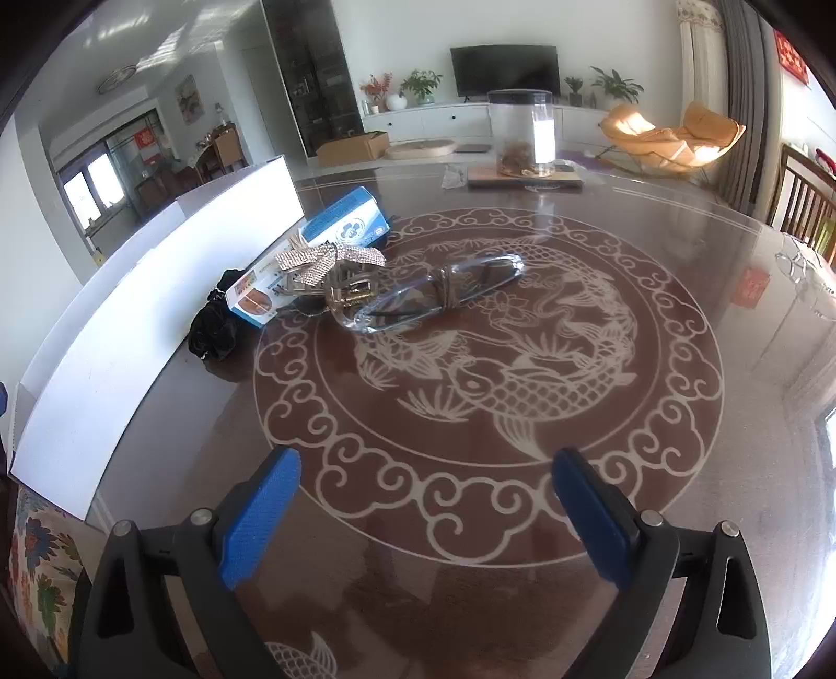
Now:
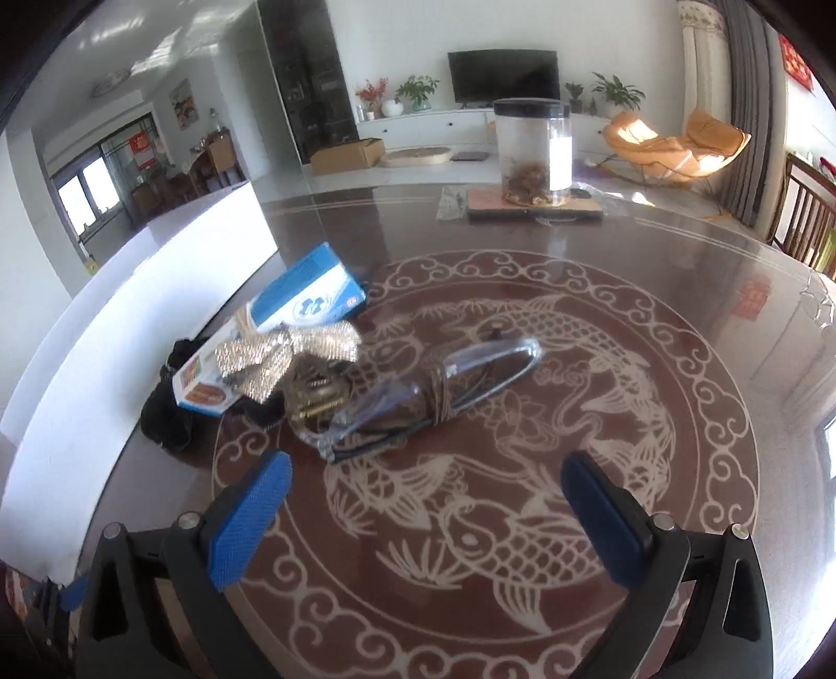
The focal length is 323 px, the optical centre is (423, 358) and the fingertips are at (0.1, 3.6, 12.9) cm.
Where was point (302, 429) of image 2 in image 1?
[340, 314]
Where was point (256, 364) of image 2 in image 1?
[309, 262]
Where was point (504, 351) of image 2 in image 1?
[495, 258]
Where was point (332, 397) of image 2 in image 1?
[364, 291]
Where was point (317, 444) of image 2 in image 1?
[352, 323]
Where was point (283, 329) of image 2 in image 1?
[329, 243]
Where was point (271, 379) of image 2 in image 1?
[320, 273]
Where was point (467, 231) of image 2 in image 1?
[468, 196]
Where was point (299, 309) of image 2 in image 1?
[341, 231]
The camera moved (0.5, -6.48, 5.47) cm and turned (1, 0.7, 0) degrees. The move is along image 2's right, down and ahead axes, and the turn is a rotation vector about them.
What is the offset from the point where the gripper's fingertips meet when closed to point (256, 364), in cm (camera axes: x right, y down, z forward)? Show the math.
In image 1: (309, 262)
Lens distortion: too large to triangulate
Depth by eye ≈ 15.1 cm
Right of the camera ≈ -8.7 cm
Down from the camera ≈ 0.3 cm
From the fingertips = (right, down, depth) - fingertips = (-8.7, 0.3, 15.1) - (0.1, 3.6, 12.9) = (-8.8, -3.3, 2.2) cm
Between the fingers? no
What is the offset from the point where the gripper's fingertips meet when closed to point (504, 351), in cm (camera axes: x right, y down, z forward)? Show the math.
In image 1: (495, 258)
Lens distortion: small
Corrected for the turn = (495, 258) rotated by (-1, -0.7, 0) degrees = (491, 264)
Shift in y = 264 - 351 = -87 px
Pixels from centre = 264 - 358 = -94 px
Depth = (focal length * move down - pixels from centre * move ahead) / shift = (323 * (-6.48) - (-94) * 5.47) / (-87) = (-2093.04 - (-514.18)) / (-87) = -1578.86 / (-87) = 18.1 cm
Right of the camera = (x - centre x) * depth / focal length = (504 - 423) * 18.1 / 323 = 4.5 cm
Down from the camera = (y - centre y) * depth / focal length = (351 - 358) * 18.1 / 323 = -0.4 cm
From the fingertips = (right, down, depth) - fingertips = (4.5, -0.4, 18.1) - (0.1, 3.6, 12.9) = (4.4, -4.0, 5.2) cm
Between the fingers? no
